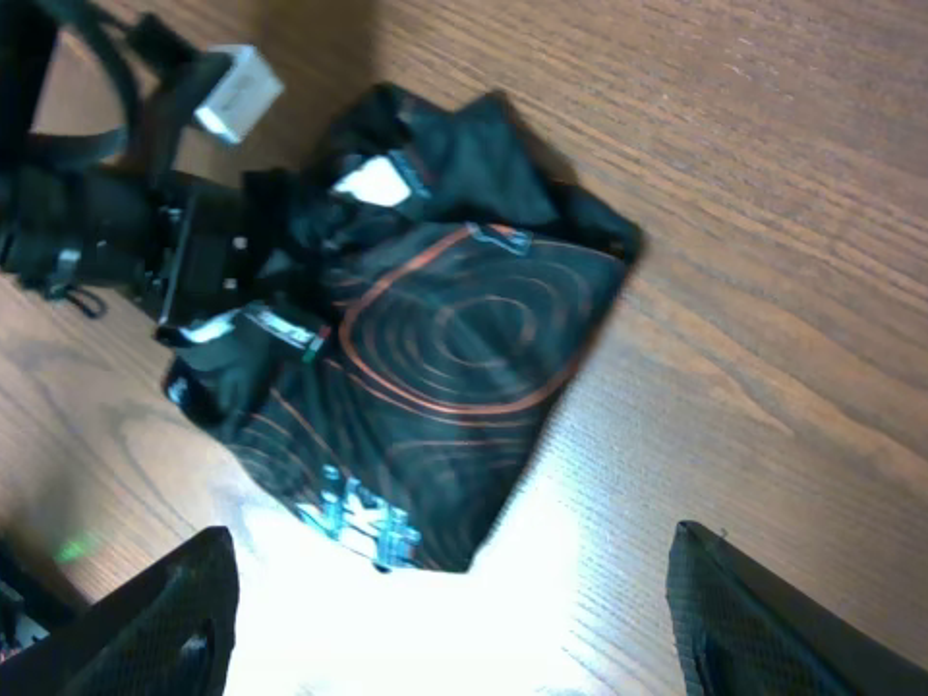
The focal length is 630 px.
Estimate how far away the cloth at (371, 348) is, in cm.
36.4
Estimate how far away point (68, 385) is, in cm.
46.3
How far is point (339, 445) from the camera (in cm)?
36.5
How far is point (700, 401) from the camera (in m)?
0.318
